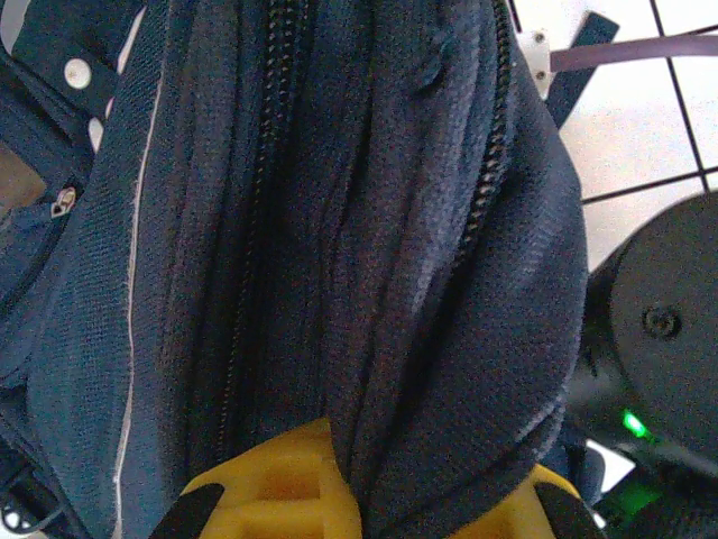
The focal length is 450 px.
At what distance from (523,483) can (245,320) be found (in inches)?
2.25

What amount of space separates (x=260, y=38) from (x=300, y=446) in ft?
0.228

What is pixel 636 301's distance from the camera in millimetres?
86

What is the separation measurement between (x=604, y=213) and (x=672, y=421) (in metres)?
0.272

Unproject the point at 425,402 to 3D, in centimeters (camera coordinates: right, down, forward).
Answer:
(1.0, 1.9, 6.3)

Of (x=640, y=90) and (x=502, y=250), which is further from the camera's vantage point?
(x=640, y=90)

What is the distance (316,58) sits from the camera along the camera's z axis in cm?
7.8

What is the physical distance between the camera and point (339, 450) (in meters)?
0.070

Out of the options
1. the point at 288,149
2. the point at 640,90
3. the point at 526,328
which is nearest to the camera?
the point at 526,328

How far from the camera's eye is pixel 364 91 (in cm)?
7.4

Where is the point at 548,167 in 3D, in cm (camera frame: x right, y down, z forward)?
(2.8, -1.5, 6.5)

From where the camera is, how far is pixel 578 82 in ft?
1.034

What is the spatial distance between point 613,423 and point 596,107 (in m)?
0.287

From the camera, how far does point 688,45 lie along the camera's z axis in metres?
0.319

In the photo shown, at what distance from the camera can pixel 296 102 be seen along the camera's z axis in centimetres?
8.0

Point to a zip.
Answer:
(257, 200)

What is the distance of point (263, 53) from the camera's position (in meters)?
0.076
